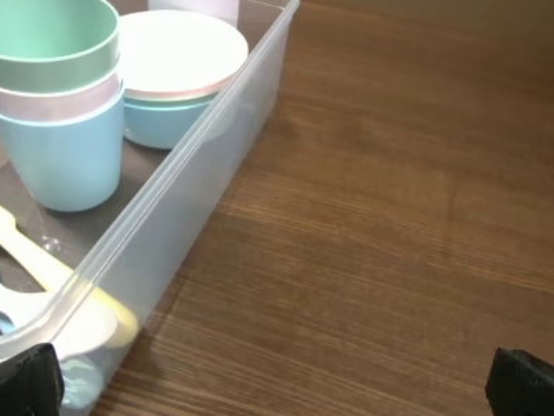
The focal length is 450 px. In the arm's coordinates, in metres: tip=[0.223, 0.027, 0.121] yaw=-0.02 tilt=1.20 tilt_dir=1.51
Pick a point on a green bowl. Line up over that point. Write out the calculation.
Green bowl: pixel (35, 29)
Where the gripper would land: below the picture
Gap right in the picture ≈ -0.144 m
Gap up in the picture ≈ 0.209 m
Picture right, in the arm's axes = (cos(yaw), sin(yaw)) = (cos(-0.02), sin(-0.02)) = (1.000, -0.020)
Picture up, in the arm's axes = (-sin(yaw), cos(yaw)) = (0.020, 1.000)
Move = gap right × picture right + gap up × picture up = -0.144 × (1.000, -0.020) + 0.209 × (0.020, 1.000) = (-0.140, 0.212) m
New position = tip + move = (0.223, 0.027) + (-0.140, 0.212) = (0.083, 0.239) m
Distance to move = √((-0.140)² + 0.212²) = 0.254 m
Lined up already (within 0.02 m)? 0.254 ≥ 0.02, so no
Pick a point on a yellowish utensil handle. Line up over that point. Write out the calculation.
Yellowish utensil handle: pixel (40, 264)
Where the gripper would land: below the picture
Gap right in the picture ≈ -0.132 m
Gap up in the picture ≈ 0.116 m
Picture right, in the arm's axes = (cos(yaw), sin(yaw)) = (cos(-0.02), sin(-0.02)) = (1.000, -0.020)
Picture up, in the arm's axes = (-sin(yaw), cos(yaw)) = (0.020, 1.000)
Move = gap right × picture right + gap up × picture up = -0.132 × (1.000, -0.020) + 0.116 × (0.020, 1.000) = (-0.130, 0.119) m
New position = tip + move = (0.223, 0.027) + (-0.130, 0.119) = (0.093, 0.146) m
Distance to move = √((-0.130)² + 0.119²) = 0.176 m
Lined up already (within 0.02 m)? 0.176 ≥ 0.02, so no
